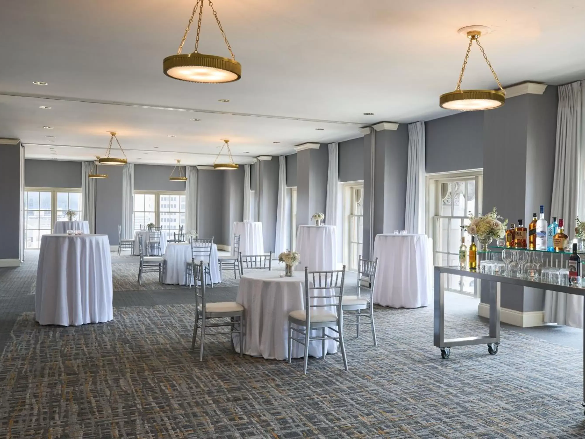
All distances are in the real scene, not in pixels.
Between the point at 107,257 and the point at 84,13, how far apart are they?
125 inches

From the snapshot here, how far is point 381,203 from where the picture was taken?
10.3m

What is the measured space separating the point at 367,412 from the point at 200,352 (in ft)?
6.65

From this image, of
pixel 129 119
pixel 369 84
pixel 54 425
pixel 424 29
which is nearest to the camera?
pixel 54 425

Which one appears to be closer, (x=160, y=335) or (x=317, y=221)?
(x=160, y=335)

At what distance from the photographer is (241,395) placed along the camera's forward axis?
4.28 metres

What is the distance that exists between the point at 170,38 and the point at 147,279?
6.85 m

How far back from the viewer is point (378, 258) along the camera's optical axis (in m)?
8.53

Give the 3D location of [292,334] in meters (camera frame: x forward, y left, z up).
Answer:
(5.37, 0.00, -1.15)

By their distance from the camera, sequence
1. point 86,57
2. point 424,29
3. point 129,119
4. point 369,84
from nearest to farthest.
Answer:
point 424,29, point 86,57, point 369,84, point 129,119

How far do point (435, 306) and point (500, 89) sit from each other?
3.16 m

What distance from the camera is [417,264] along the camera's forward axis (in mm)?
8281

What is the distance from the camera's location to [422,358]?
545 cm

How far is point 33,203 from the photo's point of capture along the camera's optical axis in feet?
62.1

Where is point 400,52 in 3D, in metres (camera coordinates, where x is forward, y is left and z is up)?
(5.78, -1.16, 1.79)

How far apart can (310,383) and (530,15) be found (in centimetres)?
367

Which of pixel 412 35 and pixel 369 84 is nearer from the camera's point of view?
pixel 412 35

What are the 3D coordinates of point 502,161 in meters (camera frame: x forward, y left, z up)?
(7.28, -2.86, 0.79)

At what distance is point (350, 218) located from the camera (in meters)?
13.4

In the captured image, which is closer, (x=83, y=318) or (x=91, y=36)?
(x=91, y=36)

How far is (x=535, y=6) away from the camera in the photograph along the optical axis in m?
4.39

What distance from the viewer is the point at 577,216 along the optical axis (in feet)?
22.3

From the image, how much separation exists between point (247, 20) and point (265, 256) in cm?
673
